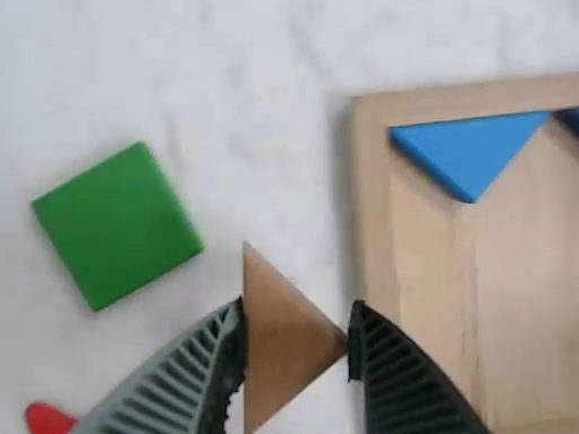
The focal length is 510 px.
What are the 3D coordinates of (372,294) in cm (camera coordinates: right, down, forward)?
(2.5, 2.3, 15.3)

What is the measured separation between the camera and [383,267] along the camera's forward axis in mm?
153

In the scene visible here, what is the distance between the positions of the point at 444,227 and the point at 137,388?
4.11 inches

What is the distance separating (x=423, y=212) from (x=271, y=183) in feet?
0.156

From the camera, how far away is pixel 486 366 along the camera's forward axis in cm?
16.2

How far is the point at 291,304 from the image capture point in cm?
11.2

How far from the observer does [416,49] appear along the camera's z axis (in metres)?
0.154

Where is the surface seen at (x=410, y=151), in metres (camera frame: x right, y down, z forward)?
(0.035, -0.019, 0.150)

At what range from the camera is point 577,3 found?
15.6 cm

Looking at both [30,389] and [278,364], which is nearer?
[278,364]

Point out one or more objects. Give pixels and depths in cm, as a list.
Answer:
- green square (117, 223): 14.4 cm
- tan wooden triangle (277, 349): 11.1 cm

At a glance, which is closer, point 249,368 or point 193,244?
point 249,368

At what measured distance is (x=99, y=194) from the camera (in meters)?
0.143

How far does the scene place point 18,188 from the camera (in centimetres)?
14.9

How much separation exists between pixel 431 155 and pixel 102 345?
0.113 meters

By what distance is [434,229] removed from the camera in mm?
158

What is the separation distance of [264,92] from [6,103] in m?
0.074
